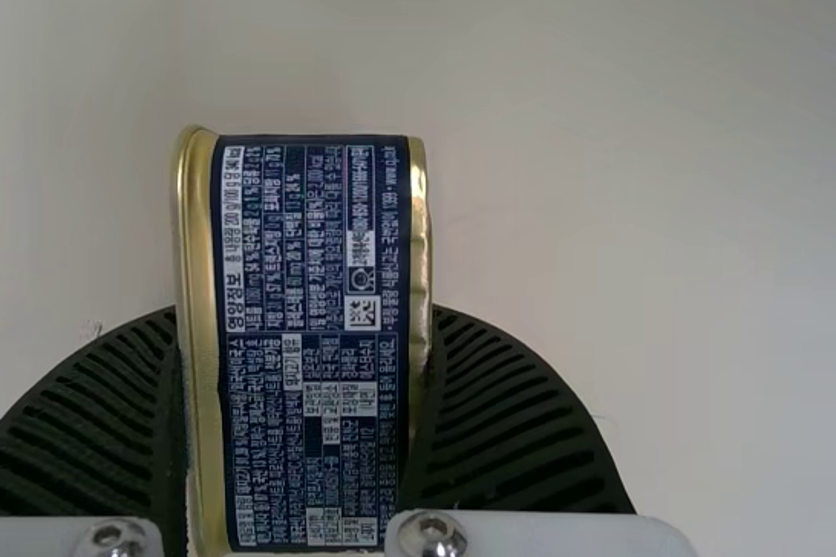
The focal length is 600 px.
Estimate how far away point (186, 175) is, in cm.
11.0
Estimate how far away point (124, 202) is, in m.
0.229
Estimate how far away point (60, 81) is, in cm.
23.7
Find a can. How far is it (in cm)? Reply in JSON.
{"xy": [303, 231], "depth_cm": 11.1}
